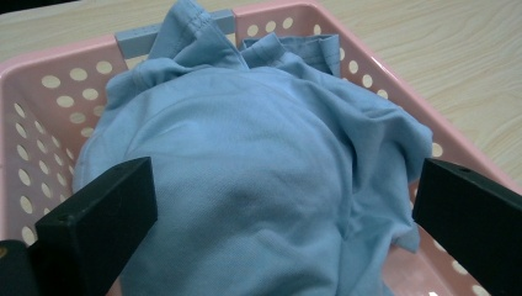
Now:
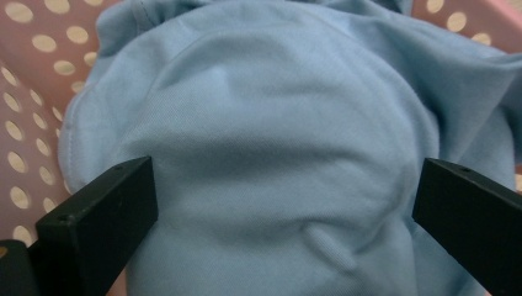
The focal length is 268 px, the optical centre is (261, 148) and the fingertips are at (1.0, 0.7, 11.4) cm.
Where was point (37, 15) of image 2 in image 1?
[63, 82]
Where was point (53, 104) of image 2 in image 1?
[67, 146]
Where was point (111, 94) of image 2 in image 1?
[114, 138]
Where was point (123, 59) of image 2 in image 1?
[125, 112]
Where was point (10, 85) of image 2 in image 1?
[40, 134]
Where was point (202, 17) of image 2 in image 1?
[182, 83]
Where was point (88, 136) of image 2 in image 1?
[95, 169]
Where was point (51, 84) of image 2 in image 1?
[66, 131]
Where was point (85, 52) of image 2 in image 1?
[95, 106]
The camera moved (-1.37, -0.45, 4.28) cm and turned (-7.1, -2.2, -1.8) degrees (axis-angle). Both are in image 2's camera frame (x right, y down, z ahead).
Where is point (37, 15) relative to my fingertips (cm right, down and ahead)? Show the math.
In image 1: (63, 82)
Lens distortion: small
Corrected for the turn = (63, 82) rotated by (7.1, 2.2, 1.8) degrees = (74, 42)
Disparity in x = 74 - 37 = 37 px
Pixels from centre = 74 - 261 = -187 px
Depth = (focal length * move right - pixels from centre * move ahead) / disparity = (268 * (-1.37) - (-187) * 4.28) / 37 = (-367.16 - (-800.36)) / 37 = 433.2 / 37 = 11.7 cm
Right of the camera = (x - centre x) * depth / focal length = (37 - 261) * 11.7 / 268 = -9.8 cm
Down from the camera = (y - centre y) * depth / focal length = (15 - 148) * 11.7 / 268 = -5.8 cm
From the fingertips = (right, down, depth) - fingertips = (-9.8, -5.8, 11.7) - (1.0, 0.7, 11.4) = (-10.8, -6.5, 0.3) cm
If I closed now, would that point be between the fingertips? no
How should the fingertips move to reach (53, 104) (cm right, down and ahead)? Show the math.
In image 1: (67, 146)
Lens distortion: small
Corrected for the turn = (67, 146) rotated by (7.1, 2.2, 1.8) degrees = (81, 107)
Disparity in x = 81 - 53 = 28 px
Pixels from centre = 81 - 261 = -180 px
Depth = (focal length * move right - pixels from centre * move ahead) / disparity = (268 * (-1.37) - (-180) * 4.28) / 28 = (-367.16 - (-770.4)) / 28 = 403.24 / 28 = 14.4 cm
Right of the camera = (x - centre x) * depth / focal length = (53 - 261) * 14.4 / 268 = -11.2 cm
Down from the camera = (y - centre y) * depth / focal length = (104 - 148) * 14.4 / 268 = -2.4 cm
From the fingertips = (right, down, depth) - fingertips = (-11.2, -2.4, 14.4) - (1.0, 0.7, 11.4) = (-12.2, -3.1, 3.0) cm
If I closed now, would that point be between the fingertips? no
